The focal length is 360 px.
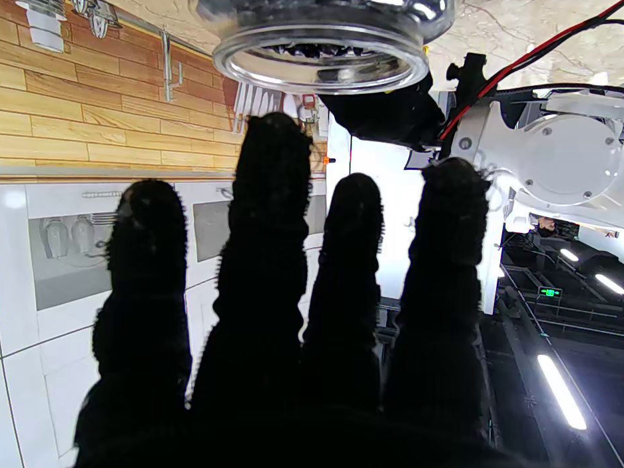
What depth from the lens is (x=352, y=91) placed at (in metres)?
0.212

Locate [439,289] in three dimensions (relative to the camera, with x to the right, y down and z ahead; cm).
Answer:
(3.5, 1.5, 10.3)

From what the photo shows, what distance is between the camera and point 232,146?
2.772 ft

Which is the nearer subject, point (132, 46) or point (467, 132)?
point (467, 132)

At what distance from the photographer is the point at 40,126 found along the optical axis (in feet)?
1.522

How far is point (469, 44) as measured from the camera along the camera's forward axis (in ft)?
1.715

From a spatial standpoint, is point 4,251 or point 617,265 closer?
point 4,251

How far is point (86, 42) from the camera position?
1.693 ft

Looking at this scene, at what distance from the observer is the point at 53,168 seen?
18.97 inches

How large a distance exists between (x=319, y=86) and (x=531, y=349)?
14.132 ft

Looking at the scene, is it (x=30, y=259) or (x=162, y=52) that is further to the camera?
(x=162, y=52)

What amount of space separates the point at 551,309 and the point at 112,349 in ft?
20.169

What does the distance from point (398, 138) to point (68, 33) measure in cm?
48.0

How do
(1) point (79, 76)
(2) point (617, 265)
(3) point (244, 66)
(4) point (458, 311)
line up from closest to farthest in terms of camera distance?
(4) point (458, 311) < (3) point (244, 66) < (1) point (79, 76) < (2) point (617, 265)

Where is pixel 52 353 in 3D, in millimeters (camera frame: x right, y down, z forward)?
(-360, 166, 490)

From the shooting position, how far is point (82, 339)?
0.530 metres

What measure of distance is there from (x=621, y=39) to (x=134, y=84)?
702mm

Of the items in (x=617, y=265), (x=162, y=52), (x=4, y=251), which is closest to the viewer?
(x=4, y=251)

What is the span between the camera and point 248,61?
18.1cm

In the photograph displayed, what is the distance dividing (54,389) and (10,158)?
1.040ft

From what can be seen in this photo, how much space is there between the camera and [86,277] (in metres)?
0.531

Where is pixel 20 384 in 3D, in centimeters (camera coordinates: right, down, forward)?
(-37.7, 19.5, 45.5)

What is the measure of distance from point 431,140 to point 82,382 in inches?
23.02
